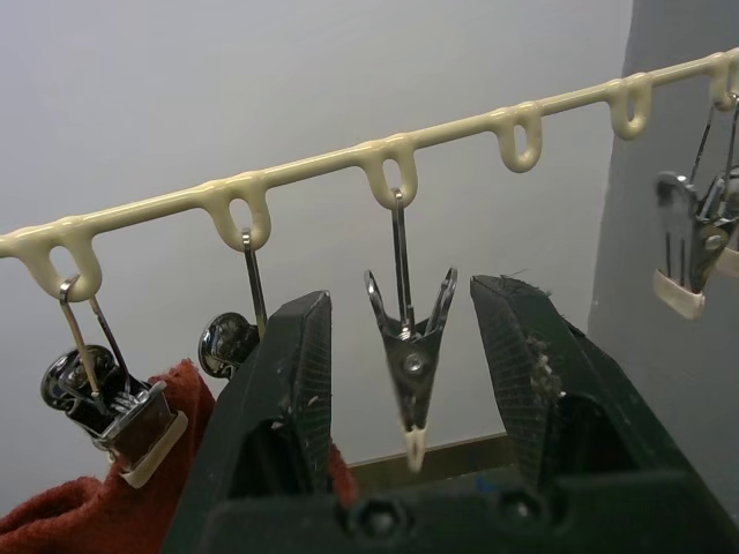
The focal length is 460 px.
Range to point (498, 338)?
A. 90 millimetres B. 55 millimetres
A
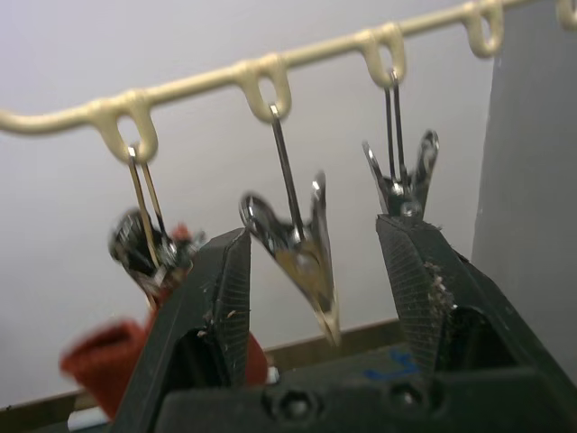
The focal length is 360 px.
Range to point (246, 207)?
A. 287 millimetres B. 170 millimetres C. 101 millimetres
B
